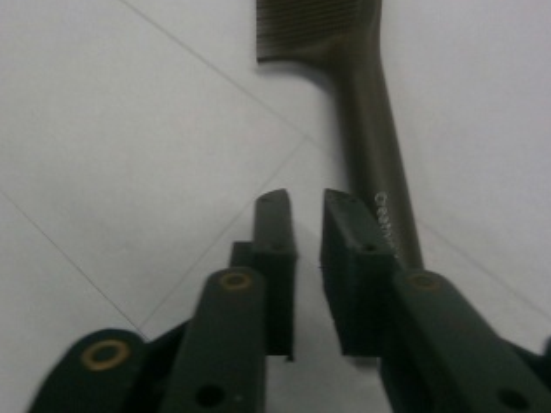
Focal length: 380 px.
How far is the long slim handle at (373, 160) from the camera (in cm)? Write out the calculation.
Actual span: about 1.9 cm
Endpoints: (348, 166), (400, 155)
Span in pixels = sqrt((400 - 348)^2 + (166 - 155)^2) = 53 px
Depth = focal length * actual span / span in pixels = 380 * 1.9 / 53 = 13.6 cm
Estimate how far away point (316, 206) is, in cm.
13.9
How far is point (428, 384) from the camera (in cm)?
5.5
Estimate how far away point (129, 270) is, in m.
0.140
